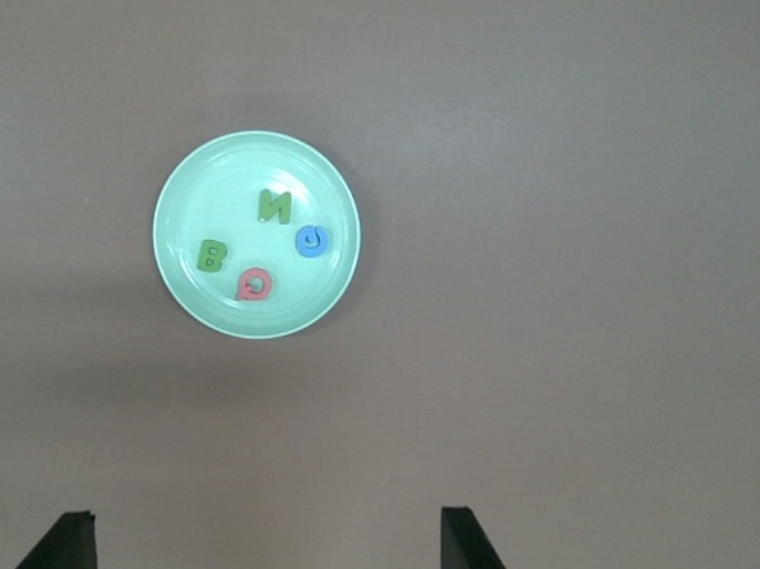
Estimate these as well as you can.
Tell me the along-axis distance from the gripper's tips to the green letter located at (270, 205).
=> 428 mm.
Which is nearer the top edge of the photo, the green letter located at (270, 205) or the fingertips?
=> The green letter located at (270, 205).
